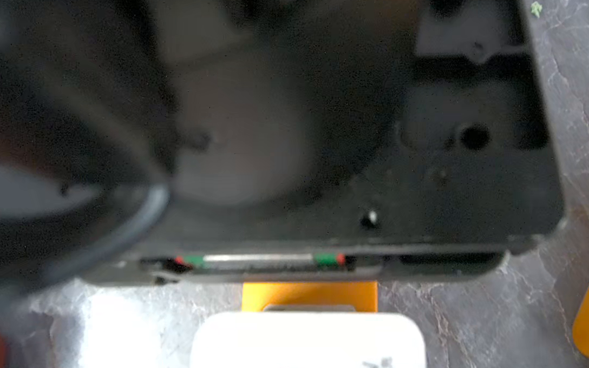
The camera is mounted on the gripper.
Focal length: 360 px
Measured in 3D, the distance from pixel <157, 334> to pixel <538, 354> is 17.0 cm.
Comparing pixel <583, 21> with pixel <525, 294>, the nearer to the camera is pixel <525, 294>.
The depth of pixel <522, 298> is 15.5 cm.
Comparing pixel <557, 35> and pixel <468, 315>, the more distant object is pixel <557, 35>.
